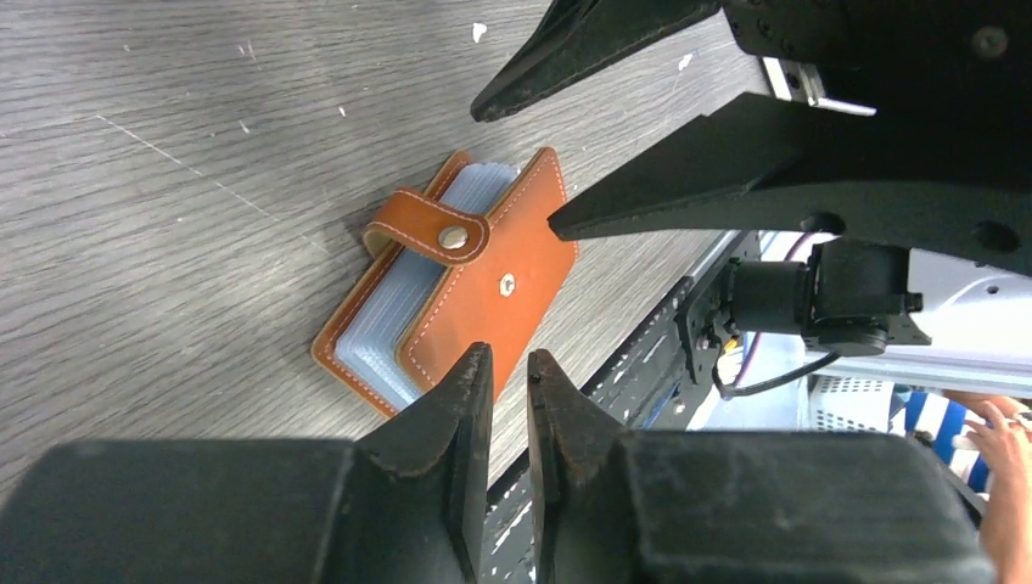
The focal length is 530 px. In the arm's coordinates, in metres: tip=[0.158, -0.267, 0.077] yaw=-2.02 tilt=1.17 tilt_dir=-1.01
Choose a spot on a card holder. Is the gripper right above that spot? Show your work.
Card holder: at (467, 273)
Going straight down, the gripper lands at: (370, 347)
Error right in the picture ~ 0.007 m
Error up in the picture ~ 0.024 m
Picture right, in the arm's axes = (cos(yaw), sin(yaw)) = (cos(-2.02), sin(-2.02)) = (-0.434, -0.901)
Picture up, in the arm's axes = (-sin(yaw), cos(yaw)) = (0.901, -0.434)
Move = error right * picture right + error up * picture up = 0.007 * (-0.434, -0.901) + 0.024 * (0.901, -0.434) = (0.019, -0.017) m
New position = tip + move = (0.158, -0.267) + (0.019, -0.017) = (0.177, -0.284) m
Distance to move = sqrt(0.019**2 + (-0.017)**2) = 0.025 m
Lined up (within 0.02 m)? 0.025 >= 0.02, so no
